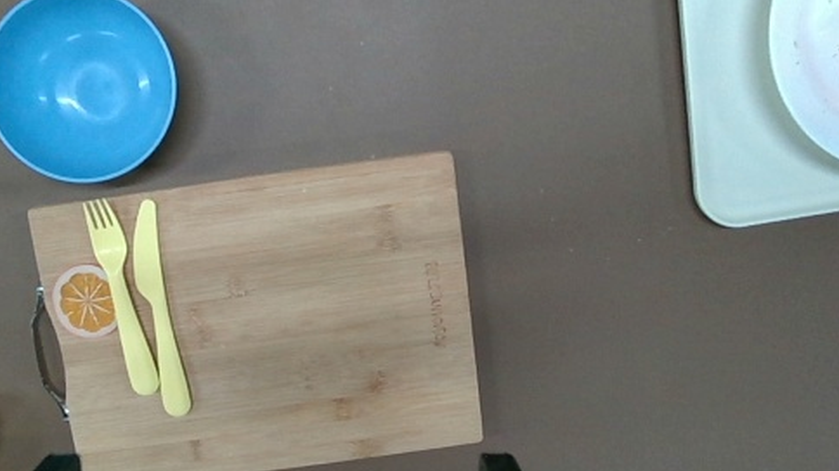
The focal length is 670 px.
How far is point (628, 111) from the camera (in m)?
0.521
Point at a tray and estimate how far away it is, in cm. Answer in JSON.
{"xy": [727, 104], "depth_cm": 51.7}
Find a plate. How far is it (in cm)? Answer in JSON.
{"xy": [822, 19], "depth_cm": 50.9}
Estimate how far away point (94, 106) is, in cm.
50.7
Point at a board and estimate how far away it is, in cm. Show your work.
Pixel: (285, 310)
Endpoints: (62, 347), (466, 298)
Apparent size = √((466 − 62)² + (347 − 298)²) = 407 px
Actual size ≈ 32.0 cm
Distance from the camera = focal length × actual size / apparent size = 670 × 32.0 / 407 = 52.7 cm
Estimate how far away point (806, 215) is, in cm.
53.0
